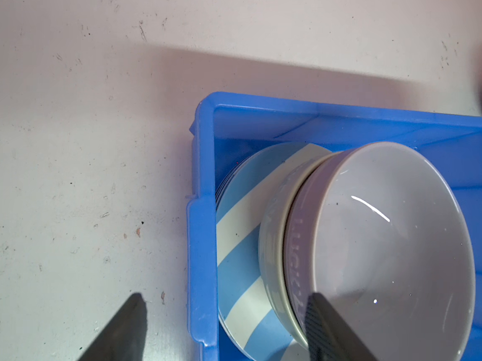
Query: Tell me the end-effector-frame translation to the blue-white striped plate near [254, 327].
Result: Right: 0.025 meters, then down: 0.151 meters, then forward: 0.093 meters.
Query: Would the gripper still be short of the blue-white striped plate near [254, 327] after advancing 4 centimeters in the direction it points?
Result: Yes.
